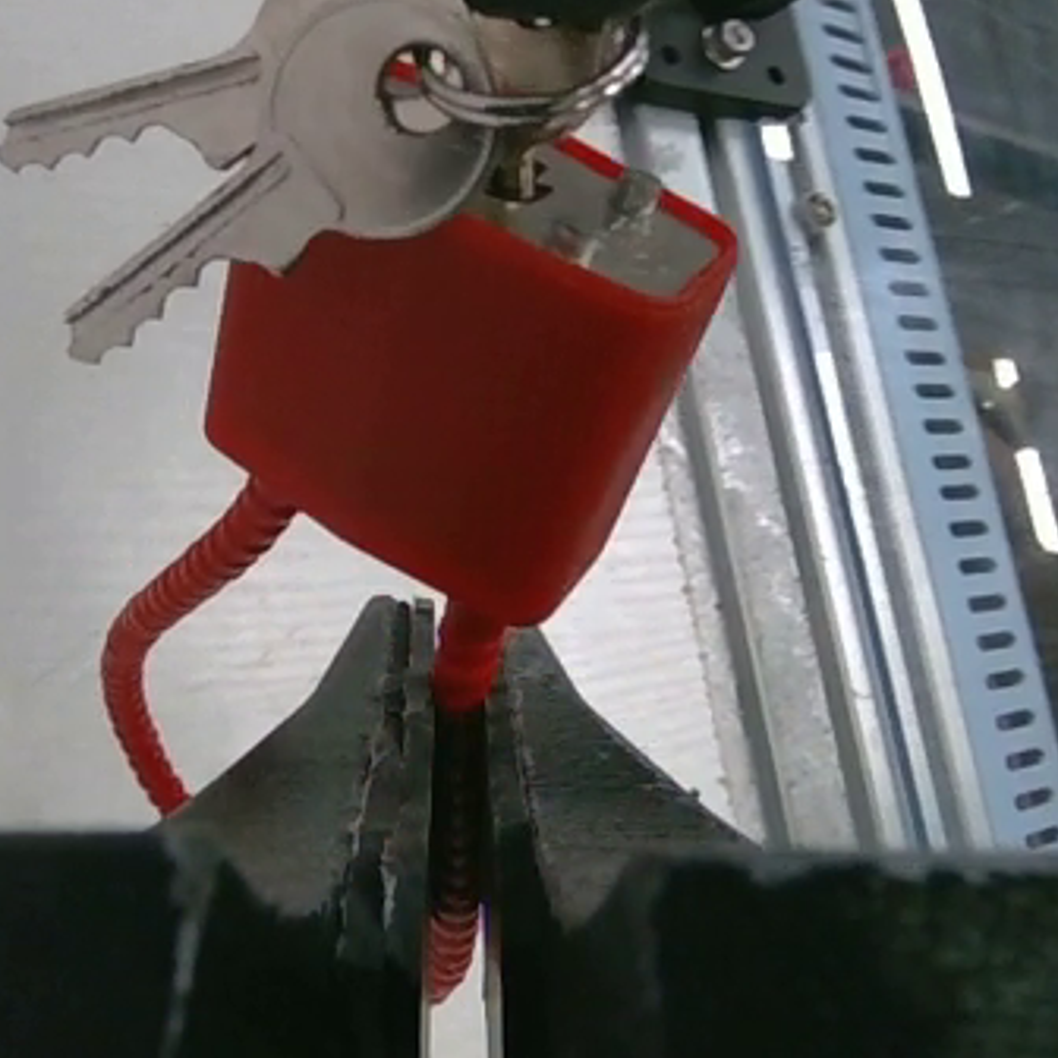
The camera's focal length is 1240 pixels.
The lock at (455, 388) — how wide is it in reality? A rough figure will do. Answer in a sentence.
The span of the lock at (455, 388) from edge to edge is 25 millimeters.
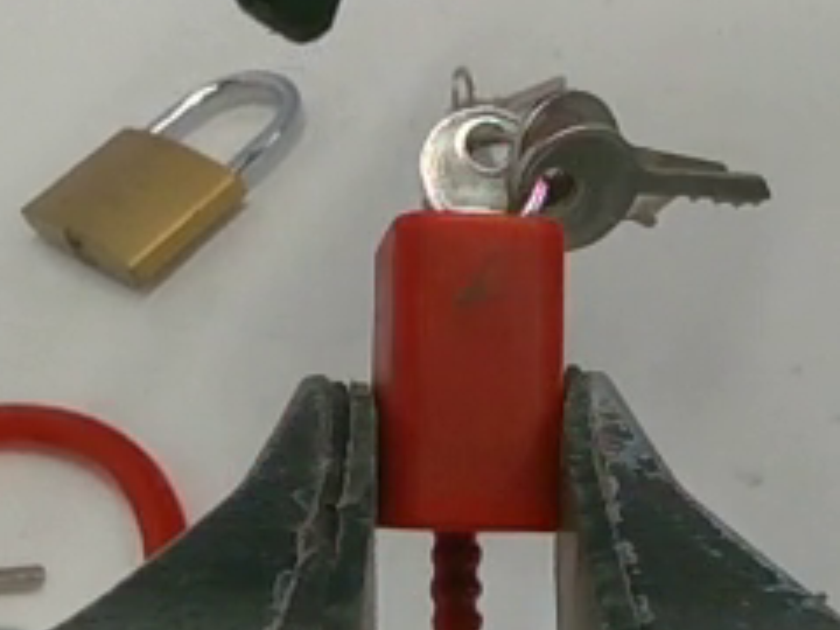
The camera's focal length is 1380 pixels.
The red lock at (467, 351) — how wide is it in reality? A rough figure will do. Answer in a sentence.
The span of the red lock at (467, 351) from edge to edge is 18 millimeters.
